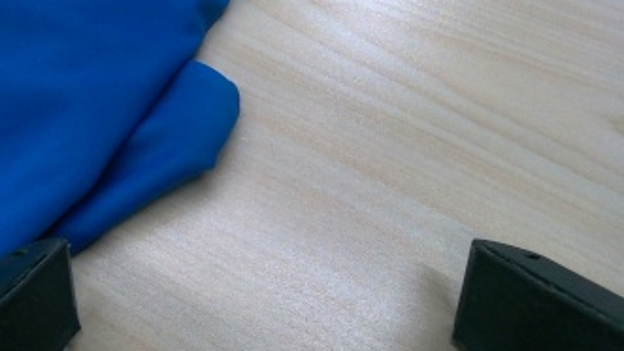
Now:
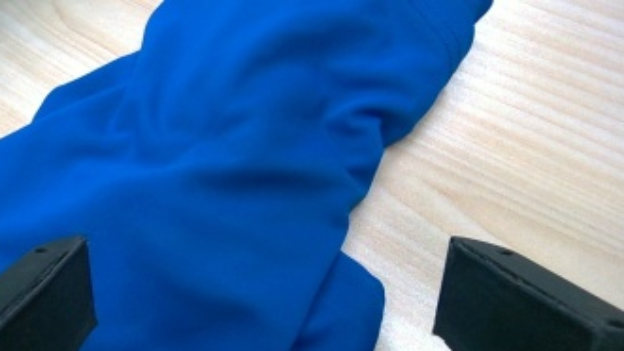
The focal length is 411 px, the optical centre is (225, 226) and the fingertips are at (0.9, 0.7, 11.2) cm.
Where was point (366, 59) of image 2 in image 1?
out of view
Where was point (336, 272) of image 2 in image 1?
[182, 77]
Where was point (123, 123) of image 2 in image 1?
out of view
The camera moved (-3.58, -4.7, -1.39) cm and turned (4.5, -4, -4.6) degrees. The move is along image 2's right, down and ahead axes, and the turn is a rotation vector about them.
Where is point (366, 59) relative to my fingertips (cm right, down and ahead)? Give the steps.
Same point in image 1: out of view, so can't triangulate
Estimated depth: about 15.0 cm
Right of the camera = (x - centre x) * depth / focal length = (366 - 225) * 15.0 / 411 = 5.1 cm
Down from the camera = (y - centre y) * depth / focal length = (59 - 226) * 15.0 / 411 = -6.1 cm
Offset = (right, down, depth) - fingertips = (5.1, -6.1, 15.0) - (0.9, 0.7, 11.2) = (4.2, -6.8, 3.8) cm
Would closing now pinch that exact spot? no
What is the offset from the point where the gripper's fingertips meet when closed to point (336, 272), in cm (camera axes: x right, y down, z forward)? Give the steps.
Same point in image 1: (182, 77)
Lens distortion: small
Corrected for the turn = (182, 77) rotated by (-4.5, 4, 4.6) degrees = (222, 111)
Parallax in y = 111 - 272 = -161 px
Pixels from centre = 111 - 226 = -115 px
Depth = (focal length * move down - pixels from centre * move ahead) / parallax = (411 * (-4.7) - (-115) * (-1.39)) / (-161) = (-1931.7 - 159.85) / (-161) = -2091.55 / (-161) = 13.0 cm
Right of the camera = (x - centre x) * depth / focal length = (336 - 225) * 13.0 / 411 = 3.5 cm
Down from the camera = (y - centre y) * depth / focal length = (272 - 226) * 13.0 / 411 = 1.5 cm
Offset = (right, down, depth) - fingertips = (3.5, 1.5, 13.0) - (0.9, 0.7, 11.2) = (2.6, 0.8, 1.8) cm
Would closing now pinch that exact spot? maybe
